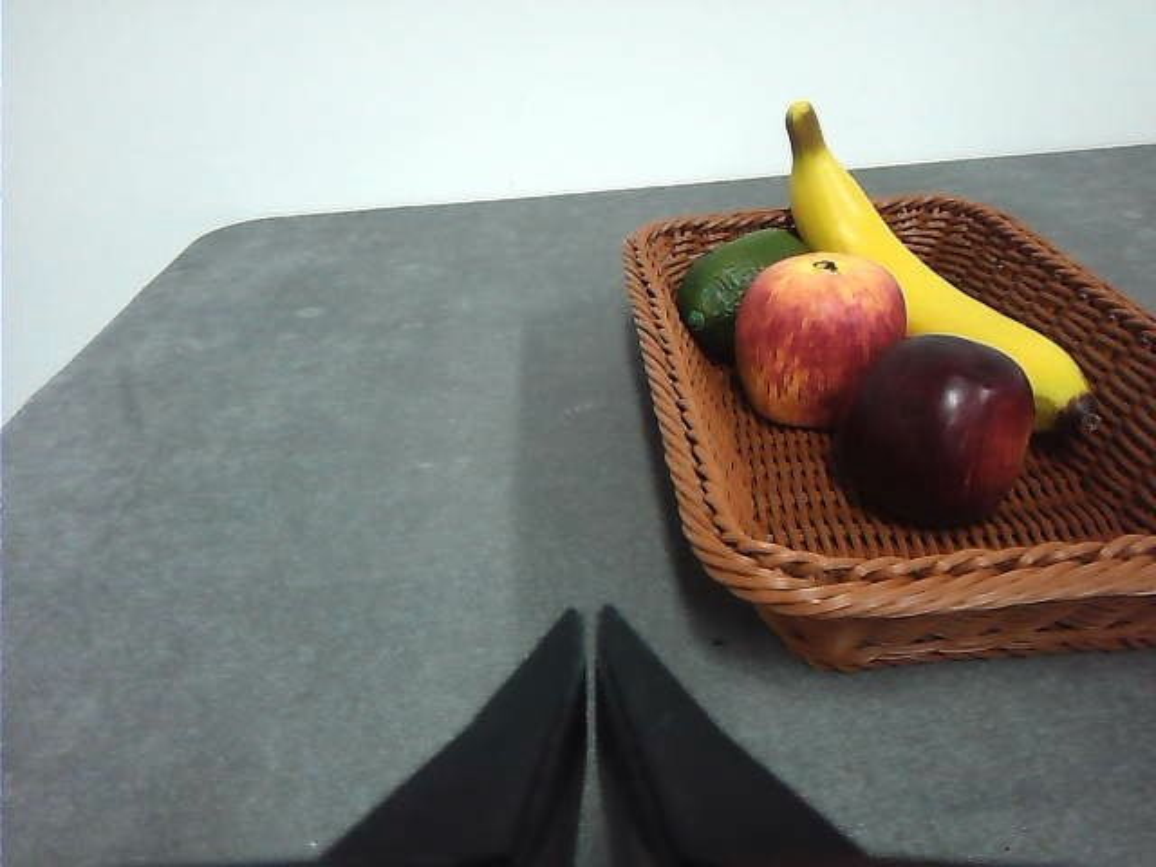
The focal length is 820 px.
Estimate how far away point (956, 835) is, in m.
0.21
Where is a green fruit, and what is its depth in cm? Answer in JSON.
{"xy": [732, 286], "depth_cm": 38.0}
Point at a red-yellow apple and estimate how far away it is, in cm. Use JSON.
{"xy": [817, 336], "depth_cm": 31.8}
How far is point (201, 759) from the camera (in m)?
0.25
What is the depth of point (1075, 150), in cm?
72.2
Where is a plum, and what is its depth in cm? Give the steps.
Location: (940, 430)
Opposite edges: (905, 523), (966, 340)
Apparent size = √((966 − 905)² + (523 − 340)²) = 193 px
True size ≈ 6.6 cm
Depth = focal length × true size / apparent size = 820 × 6.6 / 193 = 28.0 cm
